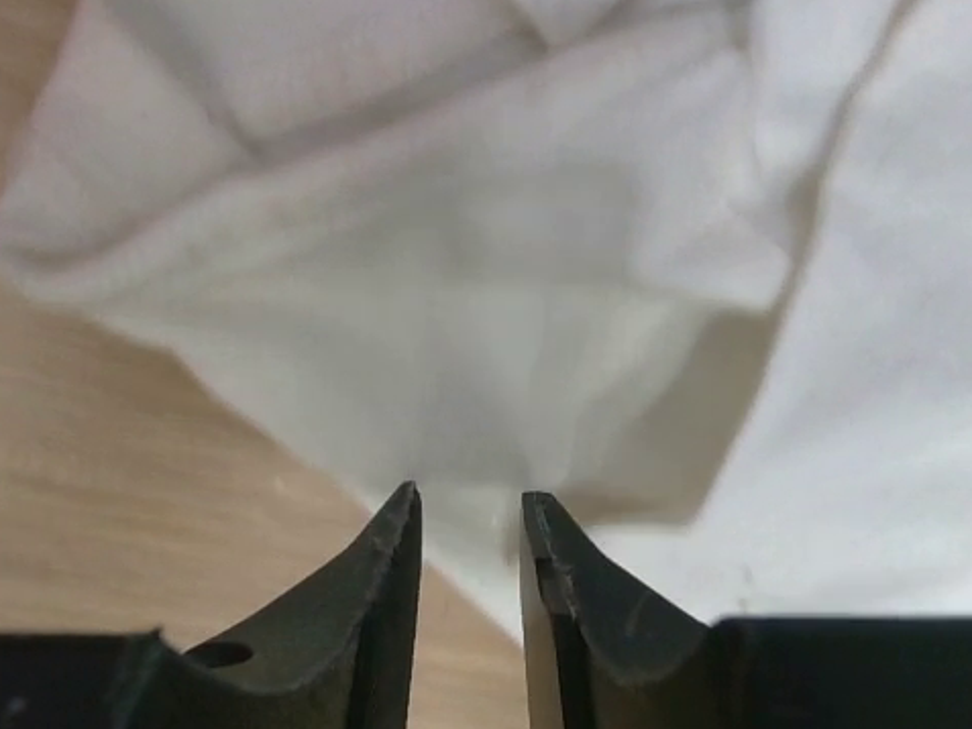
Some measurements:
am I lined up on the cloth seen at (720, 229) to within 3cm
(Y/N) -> N.
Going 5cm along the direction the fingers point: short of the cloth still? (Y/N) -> N.
